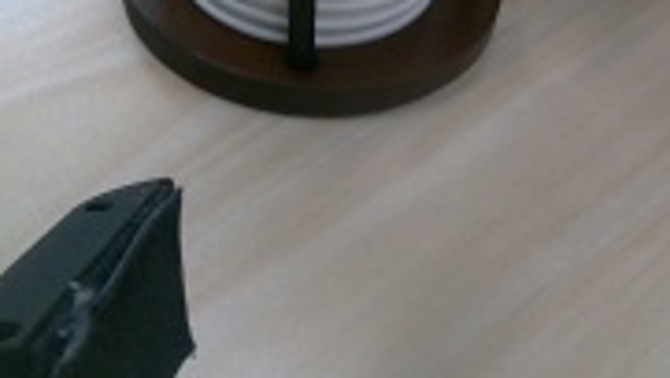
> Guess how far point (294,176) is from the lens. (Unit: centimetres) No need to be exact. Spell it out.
Nineteen centimetres.
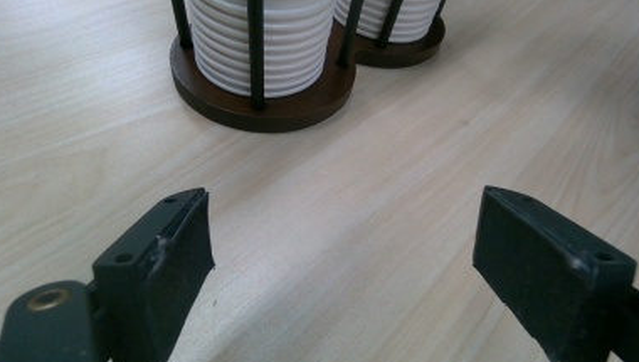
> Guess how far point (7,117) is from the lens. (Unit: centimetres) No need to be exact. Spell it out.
Seventeen centimetres.
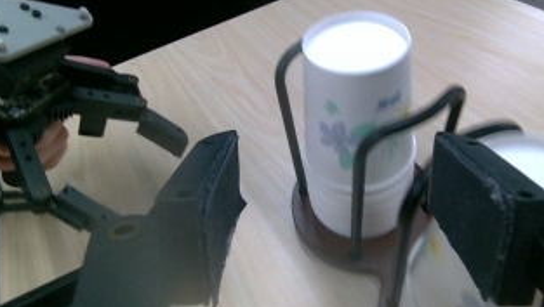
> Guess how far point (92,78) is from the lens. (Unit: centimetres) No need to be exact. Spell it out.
Twenty-eight centimetres.
